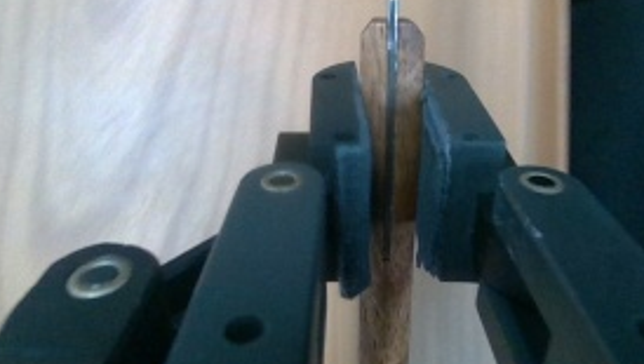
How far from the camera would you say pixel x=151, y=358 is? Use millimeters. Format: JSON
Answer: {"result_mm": 63}
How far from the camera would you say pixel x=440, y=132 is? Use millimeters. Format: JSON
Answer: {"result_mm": 85}
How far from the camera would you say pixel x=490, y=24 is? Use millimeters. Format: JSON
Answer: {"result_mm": 165}
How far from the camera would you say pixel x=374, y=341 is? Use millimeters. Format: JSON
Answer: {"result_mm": 103}
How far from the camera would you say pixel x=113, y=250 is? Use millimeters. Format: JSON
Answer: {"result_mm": 69}
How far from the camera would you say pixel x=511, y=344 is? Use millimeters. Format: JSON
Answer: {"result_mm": 77}
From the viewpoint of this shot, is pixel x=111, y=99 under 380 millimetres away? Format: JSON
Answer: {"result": true}
